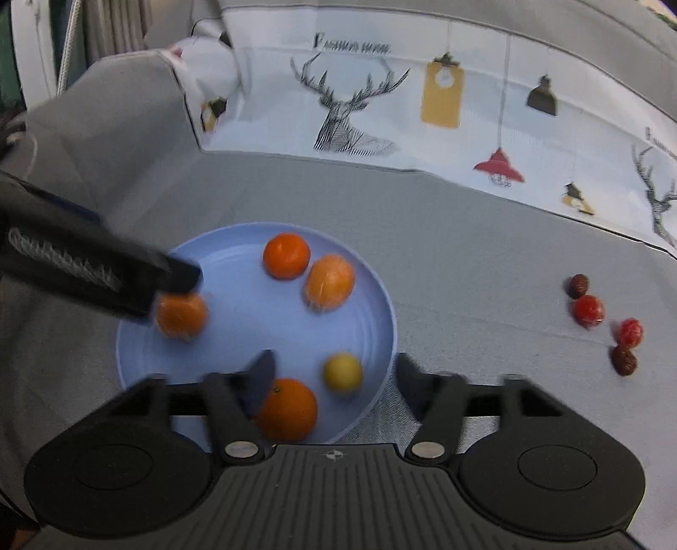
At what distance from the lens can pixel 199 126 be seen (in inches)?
16.06

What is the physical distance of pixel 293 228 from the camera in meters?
0.271

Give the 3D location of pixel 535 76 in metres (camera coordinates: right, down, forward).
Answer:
(0.318, -0.332, 0.348)

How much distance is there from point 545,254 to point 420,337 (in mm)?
199

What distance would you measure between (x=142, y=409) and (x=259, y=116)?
511mm

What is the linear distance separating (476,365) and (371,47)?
1.595ft

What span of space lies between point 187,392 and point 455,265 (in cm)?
26.1

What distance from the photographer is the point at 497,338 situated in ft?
0.758

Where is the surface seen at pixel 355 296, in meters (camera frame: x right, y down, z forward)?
(0.014, 0.009, 0.240)

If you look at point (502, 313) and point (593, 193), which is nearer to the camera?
point (502, 313)

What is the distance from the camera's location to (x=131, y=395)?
7.2 cm

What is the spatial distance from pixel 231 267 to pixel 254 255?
2.4cm

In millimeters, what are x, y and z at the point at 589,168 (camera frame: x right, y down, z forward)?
(427, -196, 380)

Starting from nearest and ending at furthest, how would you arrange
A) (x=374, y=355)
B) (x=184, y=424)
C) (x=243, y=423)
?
(x=243, y=423) → (x=184, y=424) → (x=374, y=355)

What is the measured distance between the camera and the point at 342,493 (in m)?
0.046

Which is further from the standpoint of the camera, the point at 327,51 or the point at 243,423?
the point at 327,51

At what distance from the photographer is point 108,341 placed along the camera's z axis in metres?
0.213

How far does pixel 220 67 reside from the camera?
0.403 metres

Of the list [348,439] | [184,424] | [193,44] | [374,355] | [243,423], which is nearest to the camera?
[243,423]

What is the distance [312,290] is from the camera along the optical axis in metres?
0.236

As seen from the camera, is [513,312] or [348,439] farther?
[513,312]

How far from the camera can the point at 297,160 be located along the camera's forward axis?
0.411 metres

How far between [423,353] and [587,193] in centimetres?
42.5
